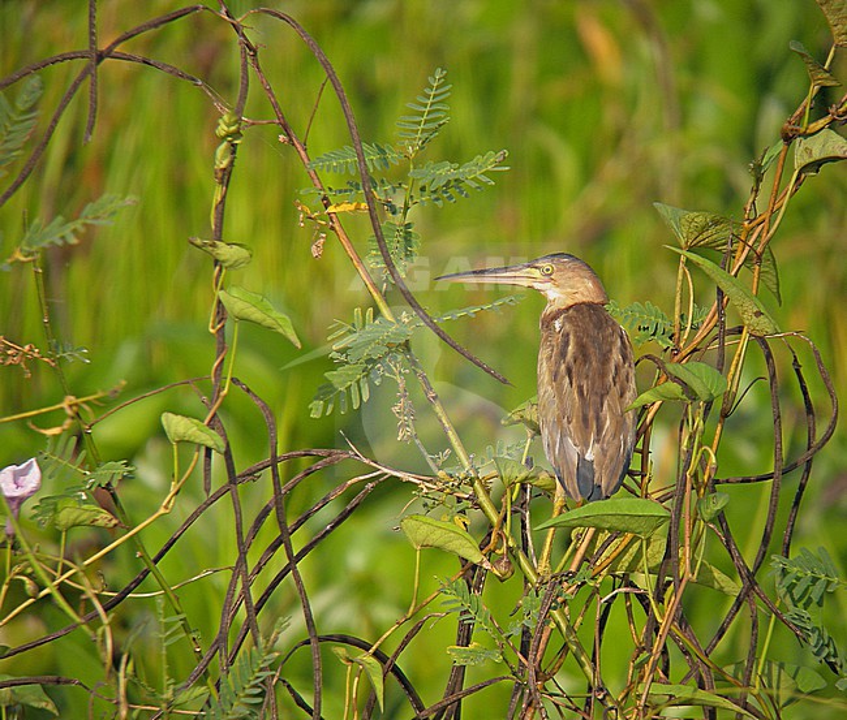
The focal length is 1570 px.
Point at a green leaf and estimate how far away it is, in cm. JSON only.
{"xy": [614, 516], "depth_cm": 81.7}
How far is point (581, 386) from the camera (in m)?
1.058
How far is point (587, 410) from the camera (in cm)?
104.0
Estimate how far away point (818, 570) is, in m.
0.905
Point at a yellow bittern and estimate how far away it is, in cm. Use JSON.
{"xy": [579, 373], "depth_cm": 106.9}
